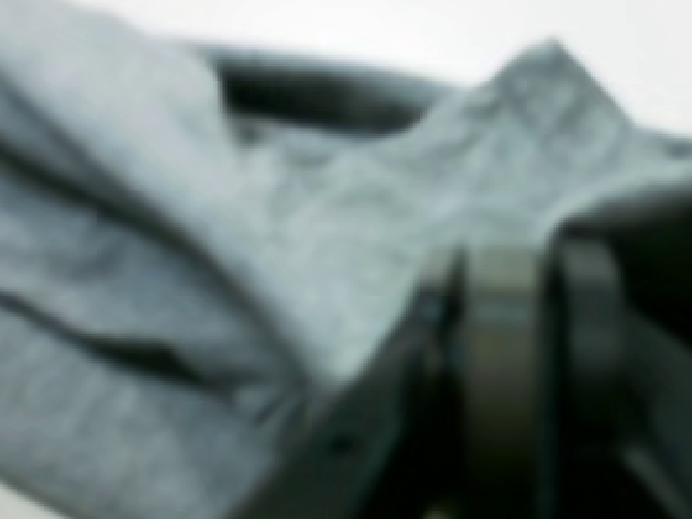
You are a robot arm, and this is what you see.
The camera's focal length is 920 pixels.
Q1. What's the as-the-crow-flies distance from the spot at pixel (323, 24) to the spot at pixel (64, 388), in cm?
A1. 14.1 cm

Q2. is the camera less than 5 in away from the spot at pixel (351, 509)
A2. yep

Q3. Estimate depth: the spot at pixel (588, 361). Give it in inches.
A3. 3.6 in

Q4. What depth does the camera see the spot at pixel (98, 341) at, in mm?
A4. 302 mm

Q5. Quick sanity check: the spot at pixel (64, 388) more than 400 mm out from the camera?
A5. nope

